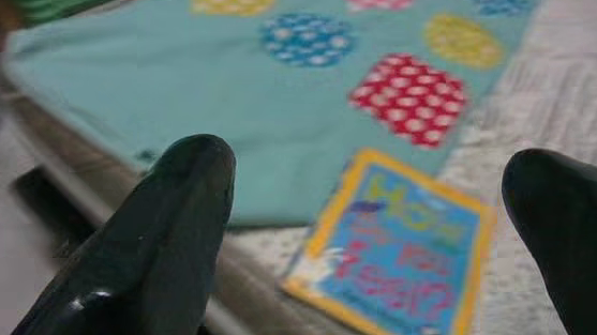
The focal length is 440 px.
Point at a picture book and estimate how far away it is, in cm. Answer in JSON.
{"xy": [400, 256], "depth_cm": 42.8}
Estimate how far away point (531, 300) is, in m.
0.426
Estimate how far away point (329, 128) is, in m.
0.525
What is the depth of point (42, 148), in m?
0.544
